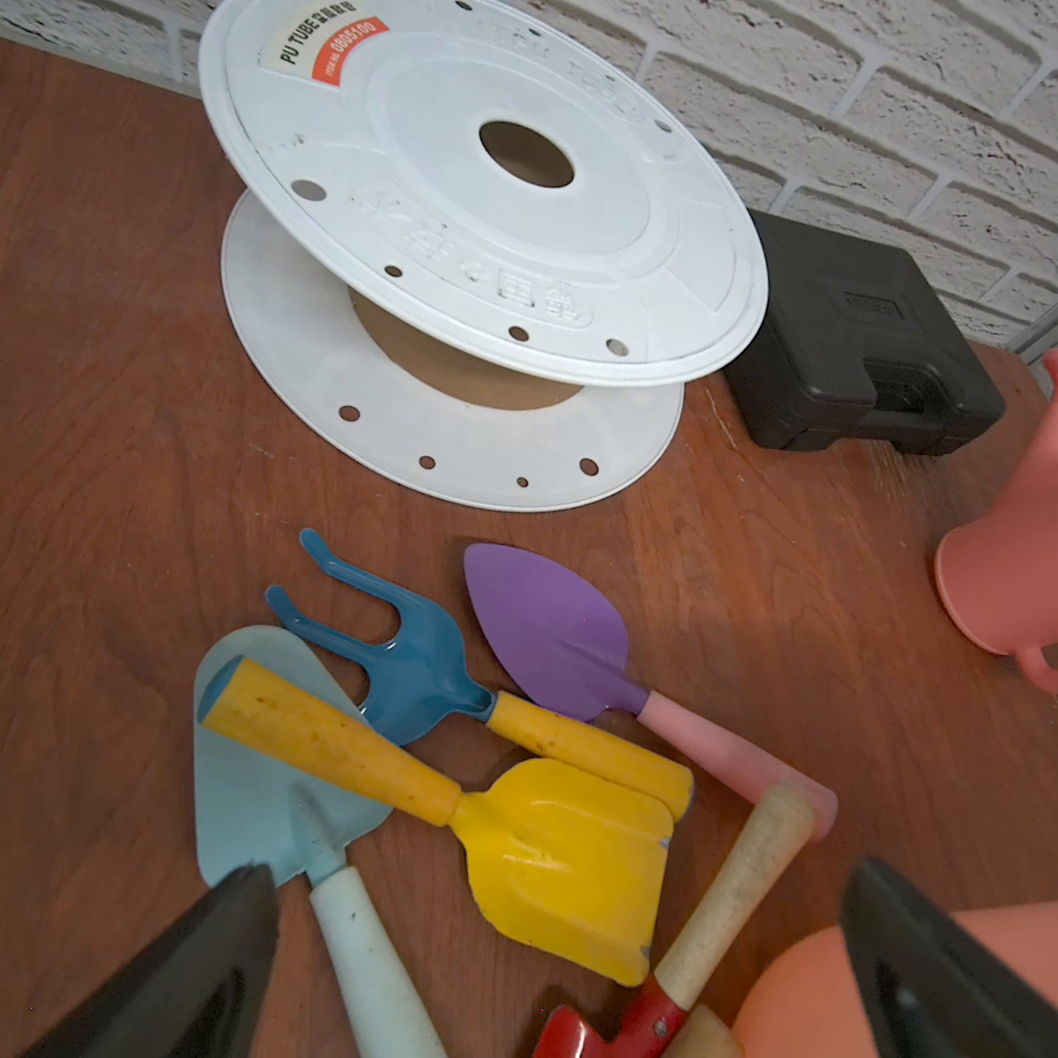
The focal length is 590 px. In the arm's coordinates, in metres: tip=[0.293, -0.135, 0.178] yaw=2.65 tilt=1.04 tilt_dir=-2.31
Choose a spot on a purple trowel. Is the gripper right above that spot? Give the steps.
Purple trowel: pixel (555, 629)
Going straight down, the gripper lands at: (394, 901)
Offset right in the picture ~ 0.064 m
Offset up in the picture ~ 0.112 m
Picture right, in the arm's axes = (cos(yaw), sin(yaw)) = (cos(2.65), sin(2.65)) = (-0.882, 0.472)
Picture up, in the arm's axes = (-sin(yaw), cos(yaw)) = (-0.472, -0.882)
Move = offset right * picture right + offset up * picture up = 0.064 * (-0.882, 0.472) + 0.112 * (-0.472, -0.882) = (-0.109, -0.069) m
Target = tip + move = (0.293, -0.135) + (-0.109, -0.069) = (0.184, -0.204) m
Length of the move = sqrt((-0.109)**2 + (-0.069)**2) = 0.129 m
Lined up (within 0.02 m)? 0.129 >= 0.02, so no
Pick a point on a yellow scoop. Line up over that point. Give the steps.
Yellow scoop: pixel (567, 839)
Going straight down, the gripper lands at: (394, 901)
Offset right in the picture ~ 0.066 m
Offset up in the picture ~ 0.021 m
Picture right, in the arm's axes = (cos(yaw), sin(yaw)) = (cos(2.65), sin(2.65)) = (-0.882, 0.472)
Picture up, in the arm's axes = (-sin(yaw), cos(yaw)) = (-0.472, -0.882)
Move = offset right * picture right + offset up * picture up = 0.066 * (-0.882, 0.472) + 0.021 * (-0.472, -0.882) = (-0.068, 0.013) m
Target = tip + move = (0.293, -0.135) + (-0.068, 0.013) = (0.225, -0.122) m
Length of the move = sqrt((-0.068)**2 + 0.013**2) = 0.069 m
Already lined up (within 0.02 m)? 0.069 >= 0.02, so no
